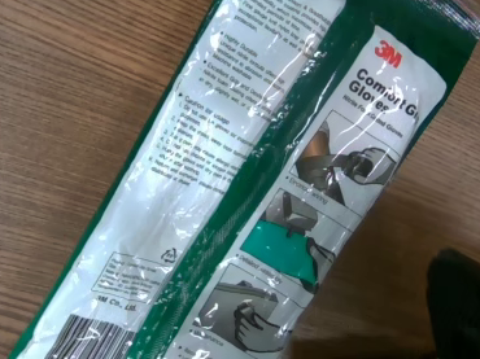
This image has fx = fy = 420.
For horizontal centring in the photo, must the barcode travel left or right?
right
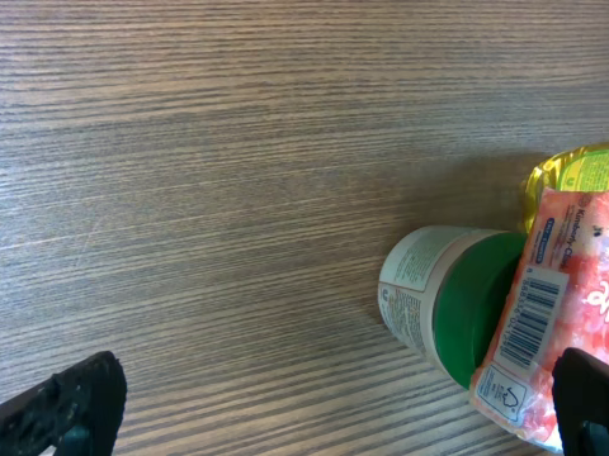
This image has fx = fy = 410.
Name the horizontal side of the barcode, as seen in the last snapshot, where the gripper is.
left
